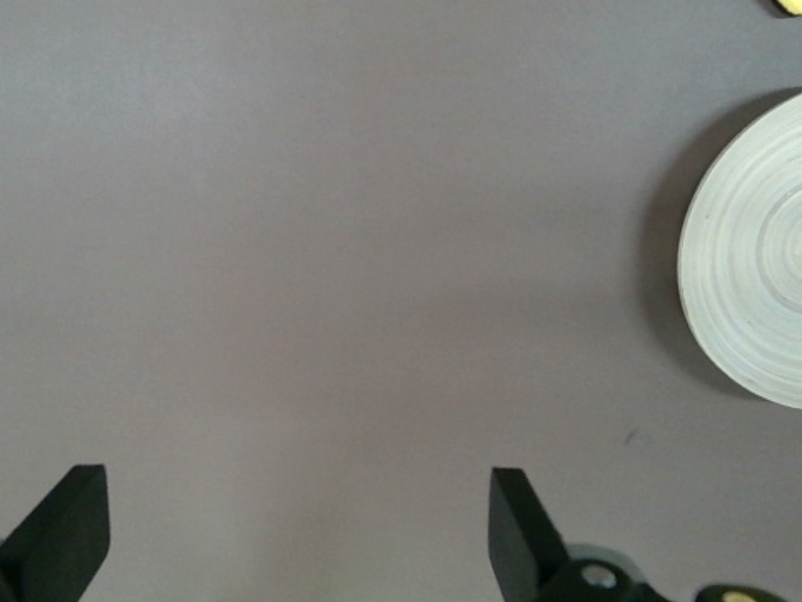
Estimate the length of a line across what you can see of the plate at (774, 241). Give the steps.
Actual span ≈ 26.9 cm
Edge pixels: (773, 109), (773, 400)
Apparent span = 400 - 109 = 291 px
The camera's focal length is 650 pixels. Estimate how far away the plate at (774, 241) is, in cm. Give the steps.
Depth = focal length × actual span / apparent span = 650 × 26.9 / 291 = 60.1 cm
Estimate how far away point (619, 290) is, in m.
0.622
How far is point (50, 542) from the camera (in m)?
0.121
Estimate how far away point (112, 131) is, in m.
0.602
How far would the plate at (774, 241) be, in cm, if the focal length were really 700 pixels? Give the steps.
Depth = focal length × actual span / apparent span = 700 × 26.9 / 291 = 64.7 cm
